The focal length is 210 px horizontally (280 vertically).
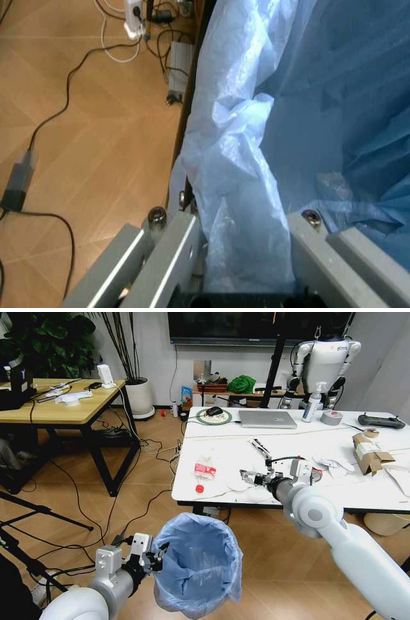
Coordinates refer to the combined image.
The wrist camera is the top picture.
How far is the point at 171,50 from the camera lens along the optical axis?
107.9 cm

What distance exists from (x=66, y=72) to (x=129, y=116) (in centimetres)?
33.9

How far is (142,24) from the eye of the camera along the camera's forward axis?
1083 millimetres

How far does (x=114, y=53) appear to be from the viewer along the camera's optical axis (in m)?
1.055

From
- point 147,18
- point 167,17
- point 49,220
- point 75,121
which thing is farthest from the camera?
point 167,17

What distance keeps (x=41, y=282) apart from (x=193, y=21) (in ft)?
3.873

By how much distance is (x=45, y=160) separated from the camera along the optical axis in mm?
802

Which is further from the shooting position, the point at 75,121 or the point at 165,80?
the point at 165,80

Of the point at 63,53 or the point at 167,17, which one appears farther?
the point at 167,17

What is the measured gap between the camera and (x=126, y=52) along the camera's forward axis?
3.521ft

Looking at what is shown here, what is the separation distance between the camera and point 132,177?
85.3 cm

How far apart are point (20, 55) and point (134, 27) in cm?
51.7

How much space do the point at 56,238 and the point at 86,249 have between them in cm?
10.7

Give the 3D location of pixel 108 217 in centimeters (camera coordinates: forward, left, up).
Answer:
(77.7, 36.4, -18.5)

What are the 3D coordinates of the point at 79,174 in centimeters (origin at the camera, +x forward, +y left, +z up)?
(81.1, 49.5, -6.5)

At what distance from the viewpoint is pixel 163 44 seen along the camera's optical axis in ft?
3.750

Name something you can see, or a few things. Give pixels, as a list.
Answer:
- crinkly light-blue bag [238,161]

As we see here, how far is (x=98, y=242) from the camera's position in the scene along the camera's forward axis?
0.740 meters
